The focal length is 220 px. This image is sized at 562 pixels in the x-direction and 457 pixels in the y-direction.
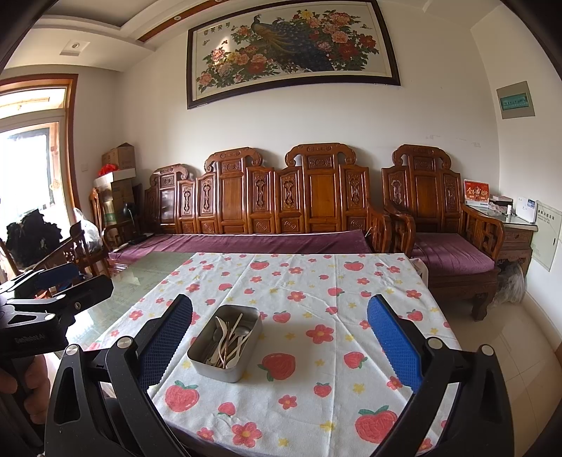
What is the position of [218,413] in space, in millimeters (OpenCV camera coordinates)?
(-116, 333, 296)

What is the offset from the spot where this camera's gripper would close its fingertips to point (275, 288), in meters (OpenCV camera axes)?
(-0.014, 0.137, 0.588)

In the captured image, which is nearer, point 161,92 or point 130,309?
point 130,309

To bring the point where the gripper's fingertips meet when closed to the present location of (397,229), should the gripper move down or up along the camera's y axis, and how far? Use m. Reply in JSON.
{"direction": "up", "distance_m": 0.082}

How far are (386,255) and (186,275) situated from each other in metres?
0.86

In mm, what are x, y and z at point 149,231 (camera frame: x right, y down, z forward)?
(-1323, -55, 1915)

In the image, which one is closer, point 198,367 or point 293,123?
point 198,367

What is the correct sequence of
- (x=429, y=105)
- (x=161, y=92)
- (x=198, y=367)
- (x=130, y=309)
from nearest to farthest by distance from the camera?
(x=198, y=367) < (x=130, y=309) < (x=429, y=105) < (x=161, y=92)

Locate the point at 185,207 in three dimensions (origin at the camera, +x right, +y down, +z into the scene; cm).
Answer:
(-84.6, -26.3, 180.5)

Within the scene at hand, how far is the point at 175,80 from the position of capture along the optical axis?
1.52 m

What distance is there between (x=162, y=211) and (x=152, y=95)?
4.210 ft

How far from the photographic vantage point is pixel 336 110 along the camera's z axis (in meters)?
1.37

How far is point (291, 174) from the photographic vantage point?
1.55 m

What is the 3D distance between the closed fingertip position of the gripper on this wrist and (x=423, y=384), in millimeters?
95

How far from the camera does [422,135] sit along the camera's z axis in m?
1.25

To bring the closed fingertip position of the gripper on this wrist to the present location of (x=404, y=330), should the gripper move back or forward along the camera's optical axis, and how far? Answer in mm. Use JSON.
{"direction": "back", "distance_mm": 50}

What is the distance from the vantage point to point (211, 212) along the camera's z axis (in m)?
1.74

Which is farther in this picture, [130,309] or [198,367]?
[130,309]

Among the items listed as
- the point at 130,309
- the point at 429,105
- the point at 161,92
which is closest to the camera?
the point at 130,309

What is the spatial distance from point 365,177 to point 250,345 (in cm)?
136.6

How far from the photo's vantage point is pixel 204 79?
4.791ft

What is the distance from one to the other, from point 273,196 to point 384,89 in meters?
1.23

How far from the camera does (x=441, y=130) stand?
1188 millimetres

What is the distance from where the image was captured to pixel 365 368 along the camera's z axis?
373mm

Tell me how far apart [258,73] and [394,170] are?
1.30 m

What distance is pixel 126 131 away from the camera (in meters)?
1.81

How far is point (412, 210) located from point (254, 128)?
1354mm
